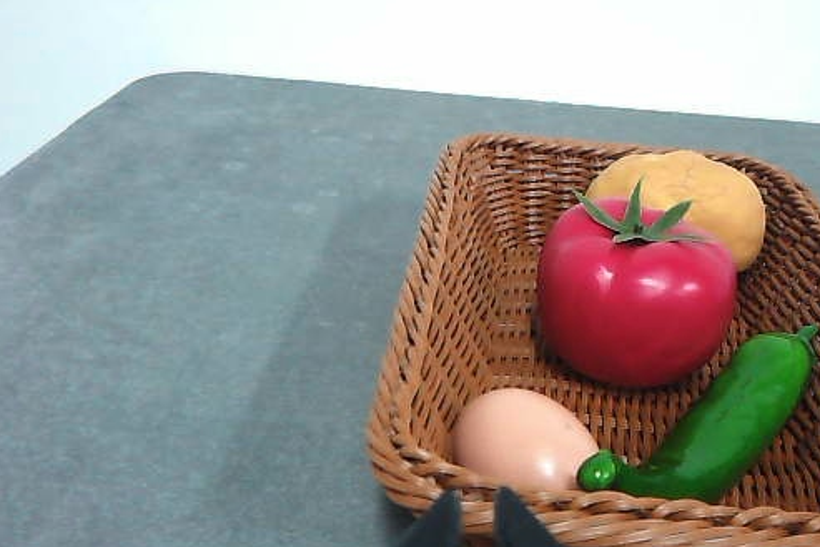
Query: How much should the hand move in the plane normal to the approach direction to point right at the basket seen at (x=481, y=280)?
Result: Right: 0.001 m, down: 0.034 m.
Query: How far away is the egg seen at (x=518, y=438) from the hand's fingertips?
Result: 0.119 m.
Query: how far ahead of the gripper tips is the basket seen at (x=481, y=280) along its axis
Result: 0.246 m.
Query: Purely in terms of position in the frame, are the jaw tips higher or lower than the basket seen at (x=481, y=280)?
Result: Lower.
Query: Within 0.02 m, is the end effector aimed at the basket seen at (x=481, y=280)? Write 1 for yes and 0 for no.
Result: 0
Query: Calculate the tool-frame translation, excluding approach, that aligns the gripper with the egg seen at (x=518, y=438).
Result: Right: 0.012 m, down: 0.046 m.
